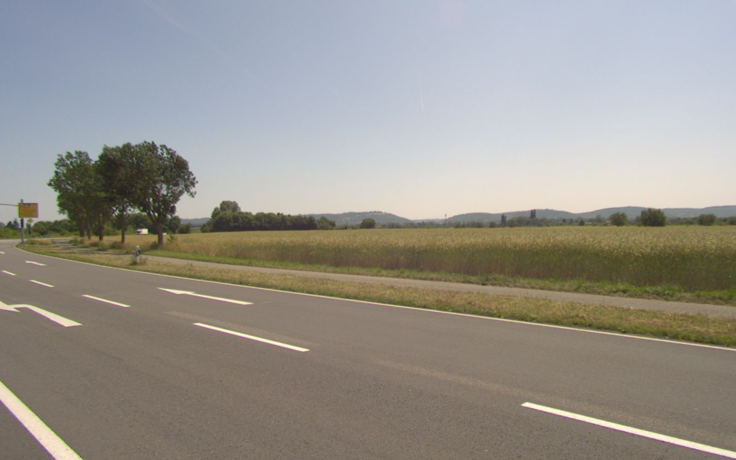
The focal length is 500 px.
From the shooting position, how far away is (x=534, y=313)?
365 inches

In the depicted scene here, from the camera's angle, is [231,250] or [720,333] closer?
[720,333]

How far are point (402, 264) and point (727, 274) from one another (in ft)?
36.0

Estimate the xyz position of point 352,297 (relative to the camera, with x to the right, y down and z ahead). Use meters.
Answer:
(-0.37, 1.61, 12.12)

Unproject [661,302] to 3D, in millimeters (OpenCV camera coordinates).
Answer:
(6964, 1664, 11774)

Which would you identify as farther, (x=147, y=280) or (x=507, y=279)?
(x=147, y=280)

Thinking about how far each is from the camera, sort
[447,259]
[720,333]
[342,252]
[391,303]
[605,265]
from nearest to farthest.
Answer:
[720,333] < [391,303] < [605,265] < [447,259] < [342,252]

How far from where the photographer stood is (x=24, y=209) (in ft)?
228

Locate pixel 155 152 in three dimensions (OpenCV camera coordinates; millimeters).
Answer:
(-18798, -6719, 44279)

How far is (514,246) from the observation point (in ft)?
56.1

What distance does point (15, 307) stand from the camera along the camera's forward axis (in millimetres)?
10696

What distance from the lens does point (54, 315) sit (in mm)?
9603

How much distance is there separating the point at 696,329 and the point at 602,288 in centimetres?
605

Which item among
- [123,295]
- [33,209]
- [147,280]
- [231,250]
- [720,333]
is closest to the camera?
[720,333]

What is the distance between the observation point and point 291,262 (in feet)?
87.5

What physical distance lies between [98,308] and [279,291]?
4.60 meters

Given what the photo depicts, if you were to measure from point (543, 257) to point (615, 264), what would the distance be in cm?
224

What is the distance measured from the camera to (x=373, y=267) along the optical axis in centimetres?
2169

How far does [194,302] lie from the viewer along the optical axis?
37.1 feet

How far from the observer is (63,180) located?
6570 centimetres

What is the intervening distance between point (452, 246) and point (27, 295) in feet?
44.1

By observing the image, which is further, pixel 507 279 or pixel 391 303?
pixel 507 279

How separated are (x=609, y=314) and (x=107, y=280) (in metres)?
15.7
